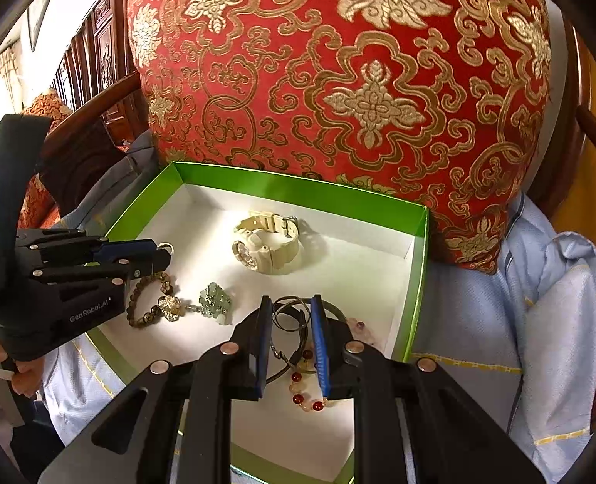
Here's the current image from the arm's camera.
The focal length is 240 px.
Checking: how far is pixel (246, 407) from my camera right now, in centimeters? The camera is 15.0 centimeters from pixel (246, 407).
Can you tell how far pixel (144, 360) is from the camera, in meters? Approximately 0.175 meters.
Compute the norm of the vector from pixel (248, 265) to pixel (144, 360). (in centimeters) Roughly 14.7 centimeters in a straight line.
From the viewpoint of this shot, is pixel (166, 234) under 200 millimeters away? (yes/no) No.
